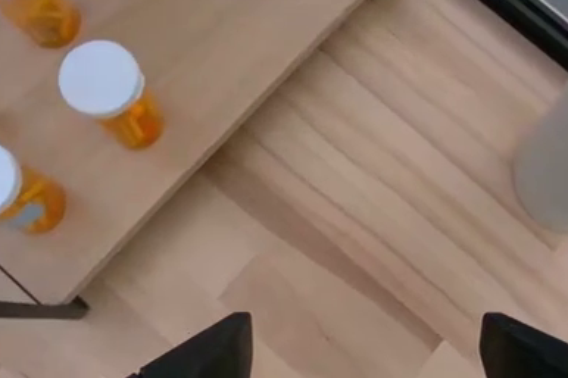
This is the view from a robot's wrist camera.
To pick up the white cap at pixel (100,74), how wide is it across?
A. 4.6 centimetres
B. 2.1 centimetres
A.
